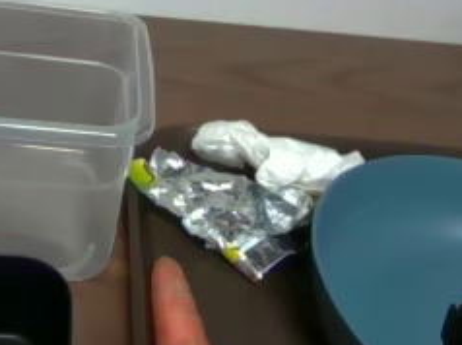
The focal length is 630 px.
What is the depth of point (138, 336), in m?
0.29
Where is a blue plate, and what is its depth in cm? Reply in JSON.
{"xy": [441, 229], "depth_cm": 36.5}
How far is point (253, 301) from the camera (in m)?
0.32
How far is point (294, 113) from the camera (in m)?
0.50
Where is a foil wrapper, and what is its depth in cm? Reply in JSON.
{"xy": [237, 214], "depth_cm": 34.9}
